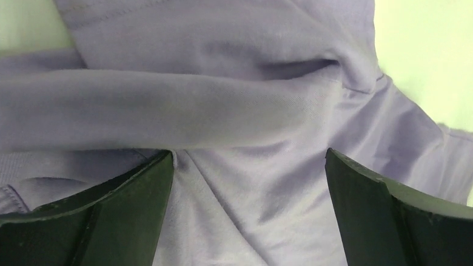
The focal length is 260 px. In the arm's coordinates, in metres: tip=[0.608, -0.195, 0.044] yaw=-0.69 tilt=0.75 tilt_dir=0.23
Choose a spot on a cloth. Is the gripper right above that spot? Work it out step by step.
Cloth: pixel (246, 175)
Where the gripper would land: (242, 148)
Offset right in the picture ≈ 0.003 m
Offset up in the picture ≈ -0.019 m
Picture right, in the arm's axes = (cos(yaw), sin(yaw)) = (cos(-0.69), sin(-0.69)) = (0.771, -0.637)
Picture up, in the arm's axes = (-sin(yaw), cos(yaw)) = (0.637, 0.771)
Move = offset right · picture right + offset up · picture up = 0.003 · (0.771, -0.637) + (-0.019) · (0.637, 0.771) = (-0.010, -0.017) m
Goal = tip + move = (0.608, -0.195) + (-0.010, -0.017) = (0.598, -0.212) m
Length of the move = √((-0.010)² + (-0.017)²) = 0.01972 m
Lined up (within 0.02 m)? 0.01972 < 0.02, so yes
